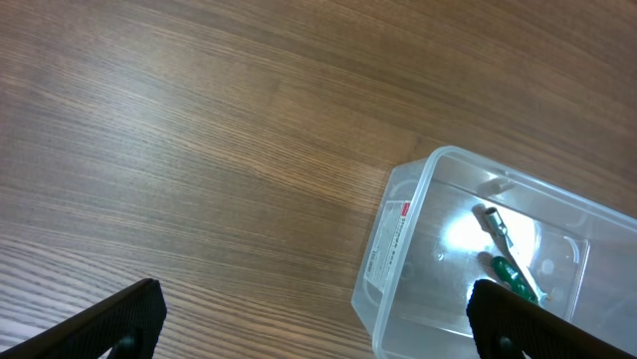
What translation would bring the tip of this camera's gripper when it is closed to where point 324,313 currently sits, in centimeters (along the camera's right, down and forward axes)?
(0.7, 10.7, 24.7)

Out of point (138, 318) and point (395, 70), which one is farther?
point (395, 70)

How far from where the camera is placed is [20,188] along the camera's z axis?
288mm

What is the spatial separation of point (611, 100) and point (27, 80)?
0.67 m

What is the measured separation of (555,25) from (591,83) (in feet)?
0.29

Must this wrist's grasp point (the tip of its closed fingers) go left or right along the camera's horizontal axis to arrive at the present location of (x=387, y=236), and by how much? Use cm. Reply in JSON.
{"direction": "right", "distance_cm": 6.3}

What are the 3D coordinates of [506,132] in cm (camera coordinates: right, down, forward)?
(22.7, -5.9, 39.1)

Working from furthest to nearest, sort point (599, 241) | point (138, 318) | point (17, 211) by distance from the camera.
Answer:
point (599, 241), point (17, 211), point (138, 318)

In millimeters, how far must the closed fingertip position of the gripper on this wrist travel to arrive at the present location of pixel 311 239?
247

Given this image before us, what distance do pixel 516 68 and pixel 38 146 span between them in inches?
20.54

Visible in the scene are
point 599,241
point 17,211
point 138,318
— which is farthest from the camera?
point 599,241

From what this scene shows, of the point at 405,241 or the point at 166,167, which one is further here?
the point at 166,167

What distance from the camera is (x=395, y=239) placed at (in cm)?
27.1

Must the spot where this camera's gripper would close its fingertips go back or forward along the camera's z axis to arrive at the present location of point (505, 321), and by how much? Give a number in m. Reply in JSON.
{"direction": "back", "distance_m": 0.017}

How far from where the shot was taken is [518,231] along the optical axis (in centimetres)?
39.1

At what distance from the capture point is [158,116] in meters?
0.31

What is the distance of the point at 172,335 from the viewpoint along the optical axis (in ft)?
1.02

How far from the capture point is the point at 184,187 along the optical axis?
1.038ft

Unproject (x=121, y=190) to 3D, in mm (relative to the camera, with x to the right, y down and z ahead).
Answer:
(-188, 10, 305)

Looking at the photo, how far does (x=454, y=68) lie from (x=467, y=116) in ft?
0.19

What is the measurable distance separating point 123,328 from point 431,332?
14.37 inches

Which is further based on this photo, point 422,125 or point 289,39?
point 422,125

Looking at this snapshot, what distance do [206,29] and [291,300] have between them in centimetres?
29.0

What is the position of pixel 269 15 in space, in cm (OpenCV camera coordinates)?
(-5.3, -17.3, 33.7)

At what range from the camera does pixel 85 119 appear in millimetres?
300

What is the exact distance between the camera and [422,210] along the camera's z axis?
36.6cm

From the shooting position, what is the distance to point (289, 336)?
335mm
